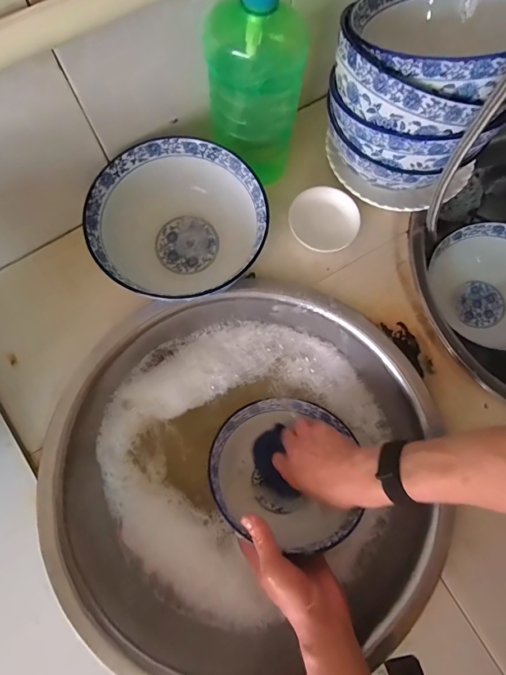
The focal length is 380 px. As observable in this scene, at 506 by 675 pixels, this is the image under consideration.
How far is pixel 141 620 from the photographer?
42.3 cm

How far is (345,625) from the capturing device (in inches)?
14.49

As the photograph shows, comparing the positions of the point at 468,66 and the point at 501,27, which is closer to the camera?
the point at 468,66

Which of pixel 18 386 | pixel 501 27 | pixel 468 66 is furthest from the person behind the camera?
pixel 18 386

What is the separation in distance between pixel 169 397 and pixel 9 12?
407 mm

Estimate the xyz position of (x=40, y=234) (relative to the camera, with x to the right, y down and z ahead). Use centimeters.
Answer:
(-28.5, -13.8, 50.3)

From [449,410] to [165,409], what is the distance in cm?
36.9

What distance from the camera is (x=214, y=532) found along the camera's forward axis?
49.4cm

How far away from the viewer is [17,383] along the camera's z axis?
464mm

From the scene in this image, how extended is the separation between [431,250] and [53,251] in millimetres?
541

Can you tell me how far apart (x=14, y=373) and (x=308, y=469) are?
378 millimetres

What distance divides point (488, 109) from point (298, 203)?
0.23 metres

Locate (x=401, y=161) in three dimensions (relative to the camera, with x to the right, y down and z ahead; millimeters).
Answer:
(163, -193, 411)

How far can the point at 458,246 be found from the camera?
0.60 meters

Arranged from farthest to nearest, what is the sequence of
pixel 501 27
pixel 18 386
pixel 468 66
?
pixel 18 386 → pixel 501 27 → pixel 468 66

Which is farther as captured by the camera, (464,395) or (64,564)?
(464,395)

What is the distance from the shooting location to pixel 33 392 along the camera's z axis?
46.7cm

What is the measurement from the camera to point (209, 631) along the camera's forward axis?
45.2 cm

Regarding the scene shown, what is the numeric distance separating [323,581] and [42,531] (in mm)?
303

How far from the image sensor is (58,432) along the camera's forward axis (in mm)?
433

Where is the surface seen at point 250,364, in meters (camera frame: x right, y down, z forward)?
(-0.004, 0.039, 0.536)

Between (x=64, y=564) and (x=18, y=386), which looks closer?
(x=64, y=564)

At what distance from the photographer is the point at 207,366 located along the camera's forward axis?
1.708 ft
